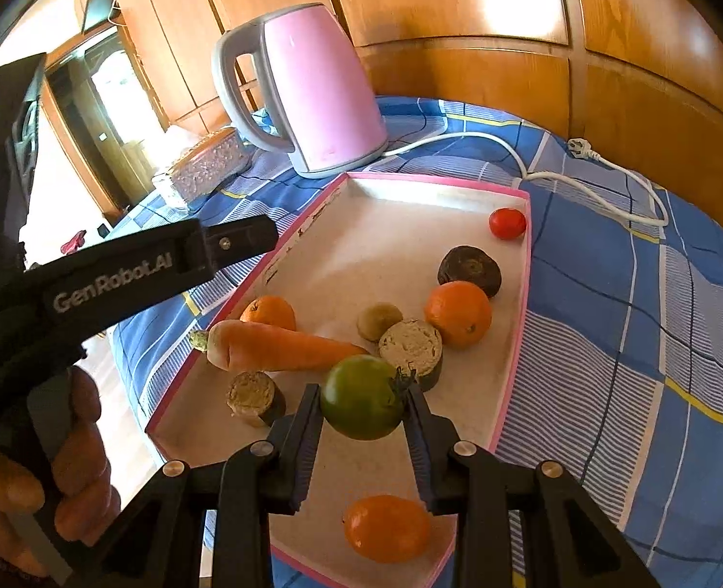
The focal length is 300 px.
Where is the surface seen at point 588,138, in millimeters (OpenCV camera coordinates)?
(319, -225, 286)

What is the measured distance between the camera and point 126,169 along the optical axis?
7.783 ft

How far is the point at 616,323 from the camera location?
15.5 cm

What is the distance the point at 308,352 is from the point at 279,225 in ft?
0.635

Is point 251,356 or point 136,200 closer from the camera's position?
point 251,356

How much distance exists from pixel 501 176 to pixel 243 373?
0.280m

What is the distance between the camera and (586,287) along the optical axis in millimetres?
179

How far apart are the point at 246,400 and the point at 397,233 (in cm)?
17.9

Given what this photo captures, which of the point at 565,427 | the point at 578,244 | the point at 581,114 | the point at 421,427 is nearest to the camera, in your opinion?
the point at 421,427

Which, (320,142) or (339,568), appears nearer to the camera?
(339,568)

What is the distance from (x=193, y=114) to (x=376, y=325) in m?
1.166

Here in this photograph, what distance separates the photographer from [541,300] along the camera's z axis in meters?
0.183

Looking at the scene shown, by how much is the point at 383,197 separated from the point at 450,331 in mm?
181

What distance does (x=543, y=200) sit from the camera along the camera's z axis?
9.01 inches

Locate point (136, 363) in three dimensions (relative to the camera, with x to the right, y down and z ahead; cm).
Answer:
(-22.9, 6.7, 23.5)

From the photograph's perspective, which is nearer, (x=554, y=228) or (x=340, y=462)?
(x=340, y=462)

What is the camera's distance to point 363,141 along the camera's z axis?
344mm

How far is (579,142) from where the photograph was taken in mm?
290

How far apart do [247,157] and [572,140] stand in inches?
21.97

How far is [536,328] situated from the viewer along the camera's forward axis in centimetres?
17.0

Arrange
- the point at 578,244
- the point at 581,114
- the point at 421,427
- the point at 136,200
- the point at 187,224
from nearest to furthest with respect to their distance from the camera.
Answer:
1. the point at 187,224
2. the point at 421,427
3. the point at 578,244
4. the point at 581,114
5. the point at 136,200

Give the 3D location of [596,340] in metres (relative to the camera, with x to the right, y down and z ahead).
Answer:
(0.157, 0.028, 0.153)

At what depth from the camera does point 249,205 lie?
38.2 centimetres
